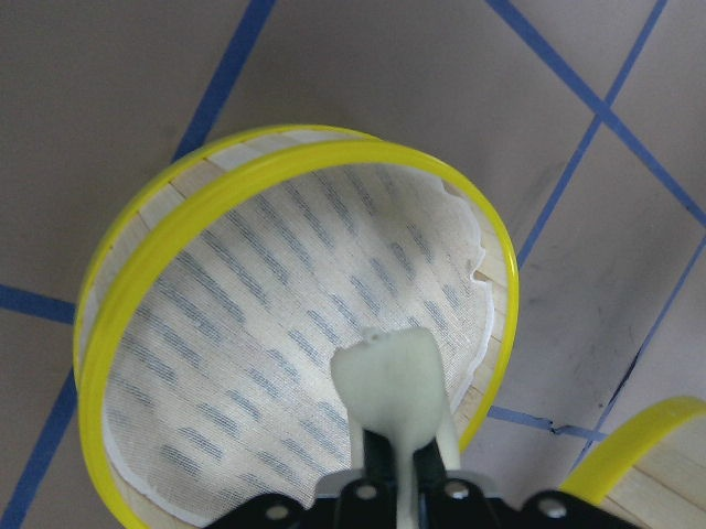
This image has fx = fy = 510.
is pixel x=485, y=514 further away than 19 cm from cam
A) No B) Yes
A
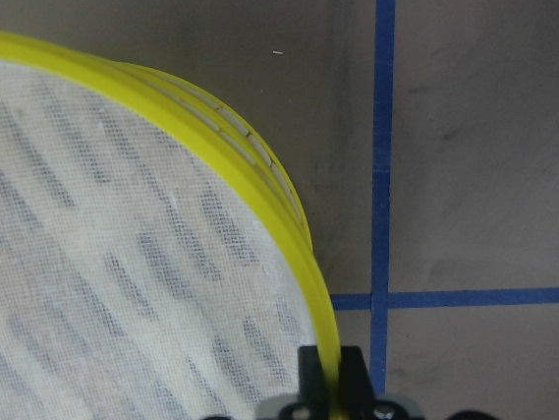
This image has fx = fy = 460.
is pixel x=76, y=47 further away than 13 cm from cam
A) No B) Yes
B
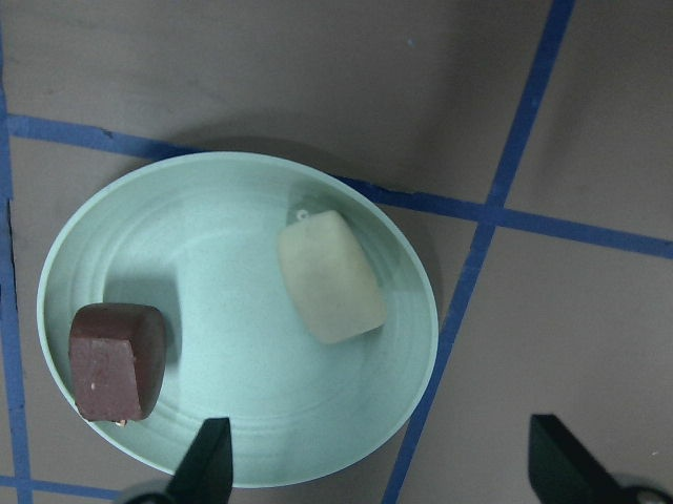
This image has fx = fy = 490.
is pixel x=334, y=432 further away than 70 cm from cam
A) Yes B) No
B
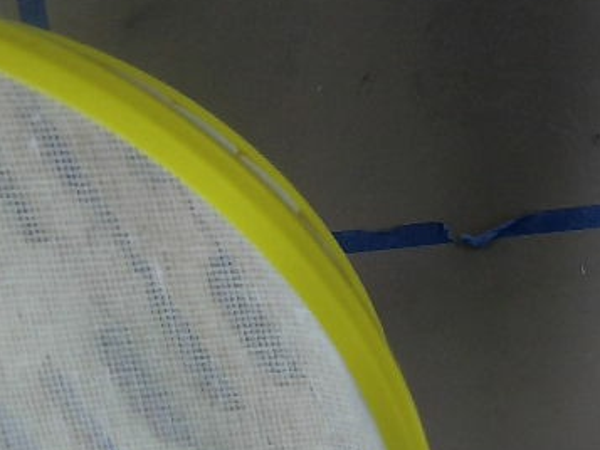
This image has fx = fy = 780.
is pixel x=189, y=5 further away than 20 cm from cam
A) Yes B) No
A
